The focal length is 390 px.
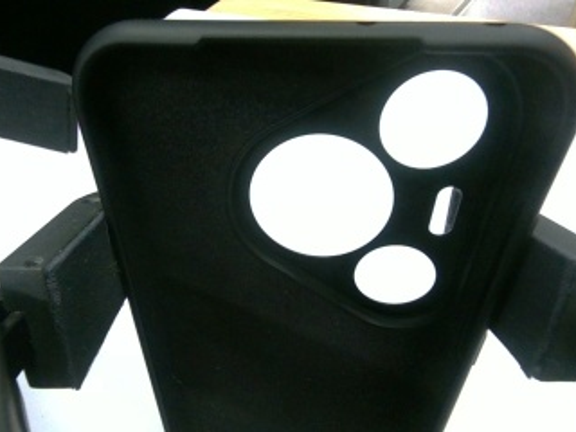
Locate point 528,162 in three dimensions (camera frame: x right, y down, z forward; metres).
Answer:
(0.042, -0.009, 0.071)

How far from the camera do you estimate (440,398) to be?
0.097 meters

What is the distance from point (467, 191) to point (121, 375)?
0.682ft

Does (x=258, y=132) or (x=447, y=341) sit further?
(x=447, y=341)

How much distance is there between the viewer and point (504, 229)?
77mm

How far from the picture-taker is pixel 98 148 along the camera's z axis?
0.227ft

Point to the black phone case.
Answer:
(312, 243)

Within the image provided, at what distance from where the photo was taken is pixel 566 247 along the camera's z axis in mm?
74

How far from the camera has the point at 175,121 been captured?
0.068 meters

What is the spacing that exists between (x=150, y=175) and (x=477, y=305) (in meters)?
0.072

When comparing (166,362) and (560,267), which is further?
(166,362)

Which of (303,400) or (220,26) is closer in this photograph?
(220,26)

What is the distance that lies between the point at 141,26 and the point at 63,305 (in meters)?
0.050

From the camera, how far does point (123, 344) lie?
0.223 m

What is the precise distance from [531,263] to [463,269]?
0.012m

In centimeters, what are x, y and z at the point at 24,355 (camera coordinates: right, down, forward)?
(-4.7, 2.5, 6.6)

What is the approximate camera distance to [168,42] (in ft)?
0.203

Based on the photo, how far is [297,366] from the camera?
3.70 inches
